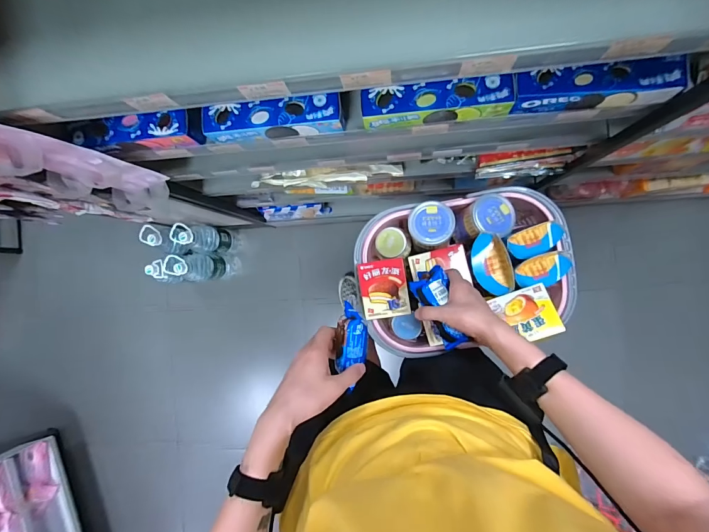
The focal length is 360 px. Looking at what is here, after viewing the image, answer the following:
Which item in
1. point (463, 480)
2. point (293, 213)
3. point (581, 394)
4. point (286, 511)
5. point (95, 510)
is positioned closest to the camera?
point (463, 480)

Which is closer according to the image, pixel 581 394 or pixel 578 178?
pixel 581 394

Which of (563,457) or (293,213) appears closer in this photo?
(563,457)

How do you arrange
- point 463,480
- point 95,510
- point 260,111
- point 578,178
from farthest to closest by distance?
point 95,510
point 578,178
point 260,111
point 463,480

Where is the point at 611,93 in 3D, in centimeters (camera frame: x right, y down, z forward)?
(34.1, -22.8, 48.4)

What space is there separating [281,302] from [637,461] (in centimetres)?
148.0

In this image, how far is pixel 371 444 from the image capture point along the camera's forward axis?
0.427 m

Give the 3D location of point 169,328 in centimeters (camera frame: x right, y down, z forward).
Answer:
(-79.6, 27.0, 157.0)

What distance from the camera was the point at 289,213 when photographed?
1324 mm

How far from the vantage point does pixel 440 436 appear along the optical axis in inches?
16.06

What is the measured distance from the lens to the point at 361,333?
509 mm

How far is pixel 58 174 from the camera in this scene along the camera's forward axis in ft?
1.861

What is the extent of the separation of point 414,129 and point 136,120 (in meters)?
0.441

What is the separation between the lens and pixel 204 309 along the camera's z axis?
1598mm

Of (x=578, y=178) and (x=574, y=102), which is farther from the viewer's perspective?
(x=578, y=178)

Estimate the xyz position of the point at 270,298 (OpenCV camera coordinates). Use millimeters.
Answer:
(-391, 151, 1693)

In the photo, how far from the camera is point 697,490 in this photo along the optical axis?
0.336 meters

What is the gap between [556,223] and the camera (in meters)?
0.699

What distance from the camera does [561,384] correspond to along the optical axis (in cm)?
43.4

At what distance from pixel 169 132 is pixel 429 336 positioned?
1.851ft

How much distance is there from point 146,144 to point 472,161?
2.225ft

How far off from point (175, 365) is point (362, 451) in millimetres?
1445

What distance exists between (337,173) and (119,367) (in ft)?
4.806
